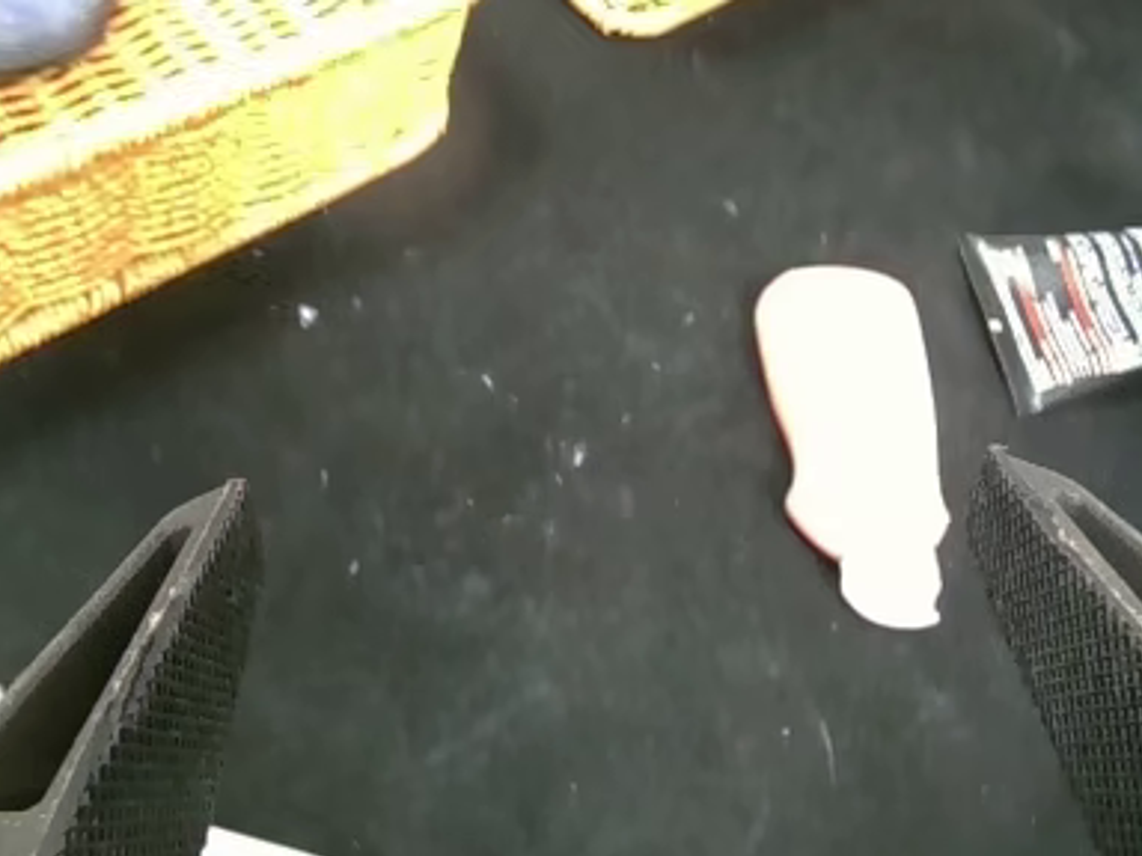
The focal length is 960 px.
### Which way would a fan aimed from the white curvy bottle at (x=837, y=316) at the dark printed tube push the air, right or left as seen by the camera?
right

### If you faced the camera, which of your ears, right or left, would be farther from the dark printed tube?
right

